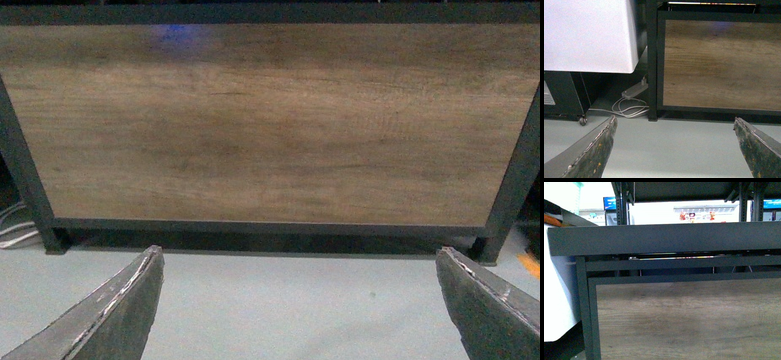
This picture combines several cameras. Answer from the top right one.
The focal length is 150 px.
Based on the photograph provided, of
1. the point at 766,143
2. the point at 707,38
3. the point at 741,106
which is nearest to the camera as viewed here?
the point at 766,143

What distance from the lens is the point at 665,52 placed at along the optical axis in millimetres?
625

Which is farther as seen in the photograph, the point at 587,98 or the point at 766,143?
the point at 587,98

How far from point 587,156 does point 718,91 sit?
2.327 ft

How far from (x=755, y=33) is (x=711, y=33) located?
0.546 feet

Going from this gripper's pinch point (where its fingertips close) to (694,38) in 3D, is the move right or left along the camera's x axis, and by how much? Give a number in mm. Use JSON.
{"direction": "right", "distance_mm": 120}

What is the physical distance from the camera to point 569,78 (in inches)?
27.81

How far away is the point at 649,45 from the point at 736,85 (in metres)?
0.440

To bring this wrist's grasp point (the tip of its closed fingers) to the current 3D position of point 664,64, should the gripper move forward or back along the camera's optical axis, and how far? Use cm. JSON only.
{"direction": "forward", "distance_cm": 55.2}

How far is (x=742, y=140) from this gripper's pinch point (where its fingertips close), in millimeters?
43

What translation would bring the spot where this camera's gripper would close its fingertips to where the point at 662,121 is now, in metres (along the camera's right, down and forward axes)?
(-0.007, 0.149, 0.715)

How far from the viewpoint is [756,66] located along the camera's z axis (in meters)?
0.631

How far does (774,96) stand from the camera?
704 millimetres

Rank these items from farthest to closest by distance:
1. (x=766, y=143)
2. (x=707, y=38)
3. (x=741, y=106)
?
1. (x=741, y=106)
2. (x=707, y=38)
3. (x=766, y=143)

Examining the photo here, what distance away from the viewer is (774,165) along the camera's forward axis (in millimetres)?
69

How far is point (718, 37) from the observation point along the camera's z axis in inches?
22.76

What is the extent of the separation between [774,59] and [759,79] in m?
0.100

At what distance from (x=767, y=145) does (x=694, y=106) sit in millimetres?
709

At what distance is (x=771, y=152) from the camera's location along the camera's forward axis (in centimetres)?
6.9

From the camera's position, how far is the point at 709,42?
1.937 feet

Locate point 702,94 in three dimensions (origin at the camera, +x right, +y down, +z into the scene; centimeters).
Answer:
(19.8, 1.9, 72.5)

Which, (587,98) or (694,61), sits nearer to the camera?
(694,61)

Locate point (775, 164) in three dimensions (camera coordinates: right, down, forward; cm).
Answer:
(5.2, 3.4, 6.8)

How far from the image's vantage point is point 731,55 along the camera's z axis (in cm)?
61.2

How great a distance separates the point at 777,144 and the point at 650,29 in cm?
58.0

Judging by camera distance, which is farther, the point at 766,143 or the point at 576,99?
the point at 576,99

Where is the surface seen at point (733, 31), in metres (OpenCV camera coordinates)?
(0.274, -0.226, 0.564)
